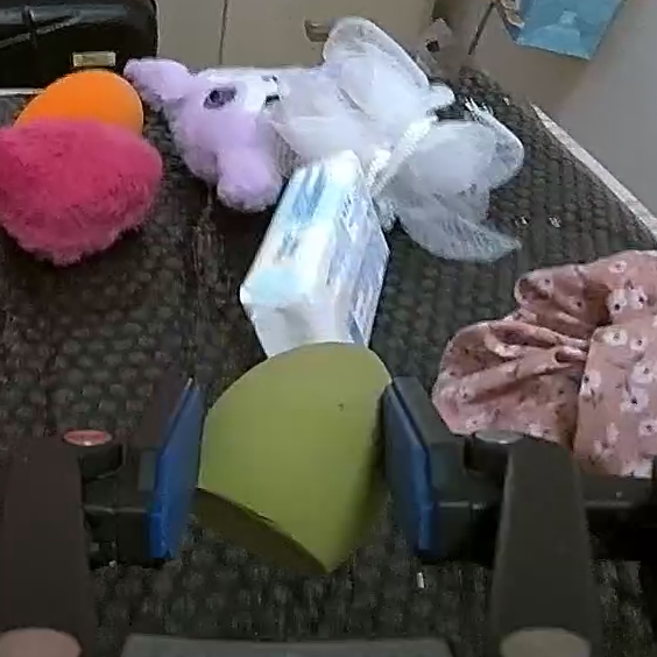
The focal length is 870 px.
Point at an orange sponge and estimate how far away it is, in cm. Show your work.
Location: (83, 99)
Endpoints: (35, 95), (142, 103)
Apparent size = √((142 − 35)² + (103 − 95)²) = 107 px
Real size ≈ 4.3 cm
Depth = focal length × real size ÷ apparent size = 870 × 4.3 ÷ 107 = 35.0 cm
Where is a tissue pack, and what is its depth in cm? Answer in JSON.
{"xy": [319, 258], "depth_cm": 25.3}
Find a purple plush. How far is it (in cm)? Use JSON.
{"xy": [216, 119], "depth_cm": 34.0}
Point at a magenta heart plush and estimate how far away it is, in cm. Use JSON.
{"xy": [70, 188], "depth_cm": 28.3}
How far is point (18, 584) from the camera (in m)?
0.070
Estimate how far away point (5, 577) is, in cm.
7.1
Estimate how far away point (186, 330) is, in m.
0.275
